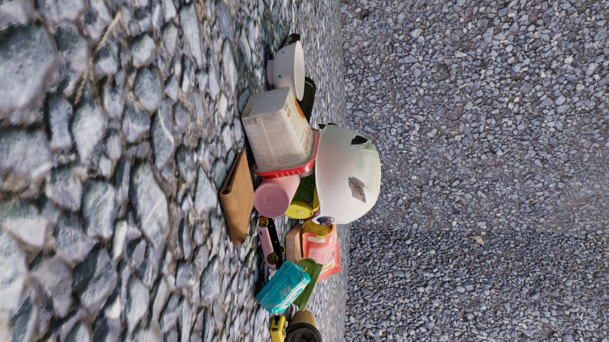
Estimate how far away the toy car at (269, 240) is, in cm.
81.1
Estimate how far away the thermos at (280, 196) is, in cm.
83.9
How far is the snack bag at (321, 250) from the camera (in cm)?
115.4
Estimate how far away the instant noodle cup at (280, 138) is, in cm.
74.5
